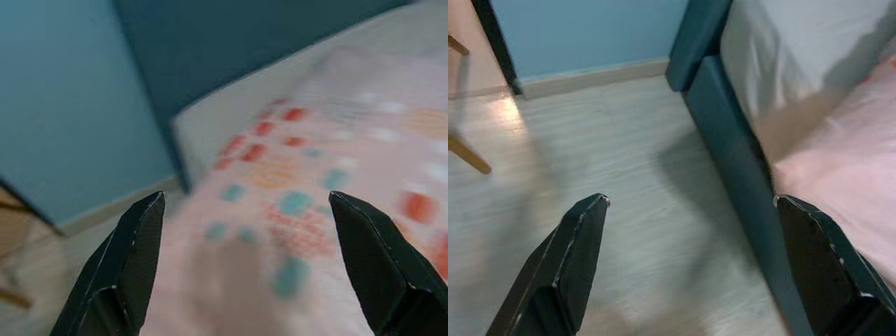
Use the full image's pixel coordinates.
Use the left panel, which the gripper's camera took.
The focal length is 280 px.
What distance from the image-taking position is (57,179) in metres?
0.851

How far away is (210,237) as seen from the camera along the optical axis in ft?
1.003

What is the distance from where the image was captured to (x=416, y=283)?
6.6 centimetres

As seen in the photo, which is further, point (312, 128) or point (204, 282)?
point (312, 128)

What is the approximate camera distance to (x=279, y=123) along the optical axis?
406 mm

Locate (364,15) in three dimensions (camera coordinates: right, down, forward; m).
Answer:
(0.455, -0.486, 0.918)

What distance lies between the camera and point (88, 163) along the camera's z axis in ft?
2.836

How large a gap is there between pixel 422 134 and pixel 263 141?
18.5cm

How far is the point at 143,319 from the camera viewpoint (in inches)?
3.30

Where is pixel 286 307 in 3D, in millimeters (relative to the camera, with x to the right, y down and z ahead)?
(51, 118, 233)

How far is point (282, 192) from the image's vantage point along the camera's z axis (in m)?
0.306

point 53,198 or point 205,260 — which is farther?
point 53,198

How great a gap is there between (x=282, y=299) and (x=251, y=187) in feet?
0.422

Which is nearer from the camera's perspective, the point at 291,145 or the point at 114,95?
the point at 291,145

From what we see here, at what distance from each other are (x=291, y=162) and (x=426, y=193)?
0.135m

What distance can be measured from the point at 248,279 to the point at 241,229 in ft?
0.169

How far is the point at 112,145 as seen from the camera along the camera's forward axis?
0.865 meters
